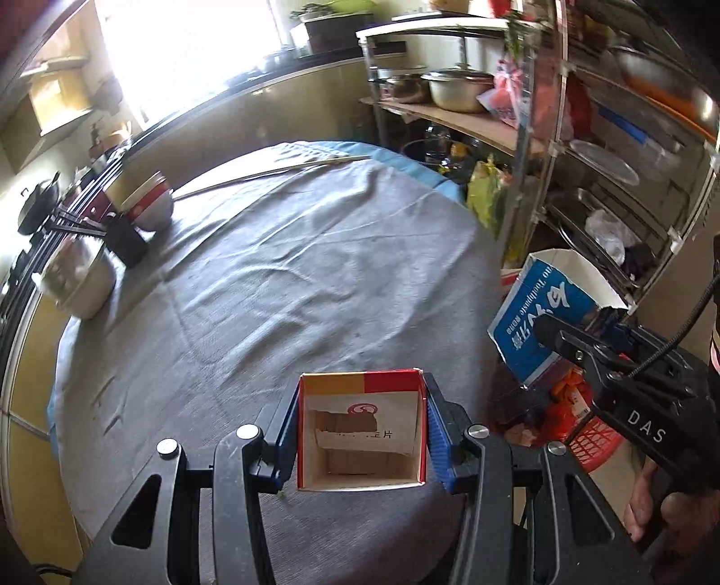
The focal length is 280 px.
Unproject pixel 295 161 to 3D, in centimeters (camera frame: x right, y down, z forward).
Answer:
(-13.1, -30.2, 50.0)

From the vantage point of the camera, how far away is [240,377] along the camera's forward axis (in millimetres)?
247

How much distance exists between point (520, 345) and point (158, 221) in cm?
63.7

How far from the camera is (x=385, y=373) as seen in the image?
10.6 centimetres

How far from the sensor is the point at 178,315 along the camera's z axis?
1.024ft

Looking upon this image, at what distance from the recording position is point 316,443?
0.101m

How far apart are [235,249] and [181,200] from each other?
362 millimetres

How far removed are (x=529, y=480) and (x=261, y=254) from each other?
36.0 cm

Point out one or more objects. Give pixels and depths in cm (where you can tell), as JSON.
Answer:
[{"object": "red basket", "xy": [584, 435]}, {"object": "red carton", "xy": [360, 432], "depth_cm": 10.4}]

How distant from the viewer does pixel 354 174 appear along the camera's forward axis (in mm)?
415

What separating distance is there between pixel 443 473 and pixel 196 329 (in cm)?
31.4

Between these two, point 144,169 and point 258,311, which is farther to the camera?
point 144,169

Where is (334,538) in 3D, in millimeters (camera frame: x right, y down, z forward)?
(-19, 173, 155)

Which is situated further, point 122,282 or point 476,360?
point 122,282

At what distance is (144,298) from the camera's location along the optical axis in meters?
0.353

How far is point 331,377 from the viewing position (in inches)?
4.14

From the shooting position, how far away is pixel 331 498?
0.573 feet
